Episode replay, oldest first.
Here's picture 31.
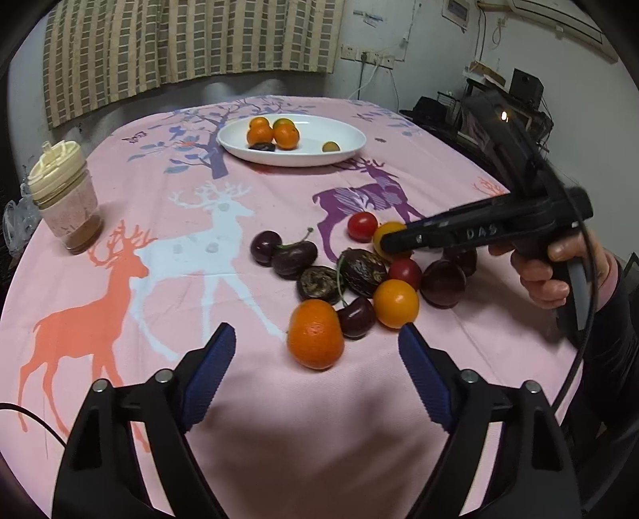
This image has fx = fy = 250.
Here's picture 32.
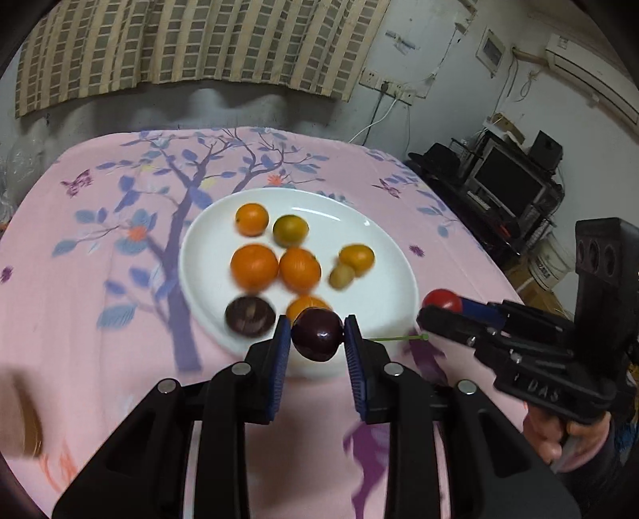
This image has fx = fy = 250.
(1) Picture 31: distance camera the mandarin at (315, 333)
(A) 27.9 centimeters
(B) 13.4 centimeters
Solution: (B)
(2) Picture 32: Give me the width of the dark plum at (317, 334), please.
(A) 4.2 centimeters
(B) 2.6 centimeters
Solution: (B)
